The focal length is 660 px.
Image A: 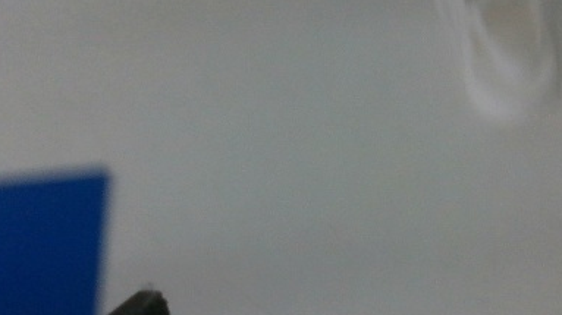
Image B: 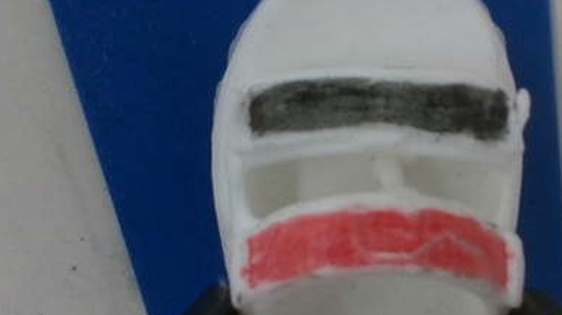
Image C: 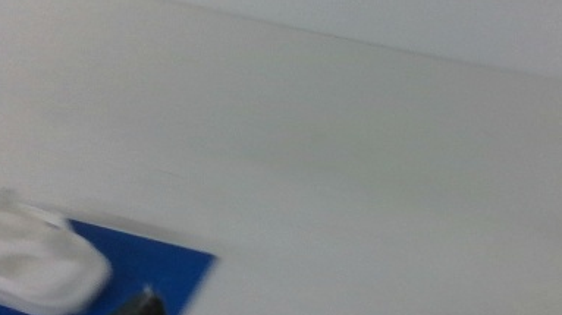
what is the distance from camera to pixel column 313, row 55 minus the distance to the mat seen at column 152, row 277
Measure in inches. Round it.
by 8 inches
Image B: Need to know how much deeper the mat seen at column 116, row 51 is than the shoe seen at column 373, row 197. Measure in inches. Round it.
Something like 2 inches.
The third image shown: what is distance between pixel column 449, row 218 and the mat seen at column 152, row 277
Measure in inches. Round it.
Best guess: 8 inches.
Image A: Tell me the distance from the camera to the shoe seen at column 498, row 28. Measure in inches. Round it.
About 13 inches from the camera.
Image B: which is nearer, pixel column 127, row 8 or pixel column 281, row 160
Pixel column 281, row 160 is closer to the camera.
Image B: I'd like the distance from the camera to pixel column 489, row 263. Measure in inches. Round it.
Its depth is about 4 inches.
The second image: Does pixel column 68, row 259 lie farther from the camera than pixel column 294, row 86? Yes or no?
yes
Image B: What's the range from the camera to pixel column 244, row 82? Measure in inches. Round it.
4 inches.
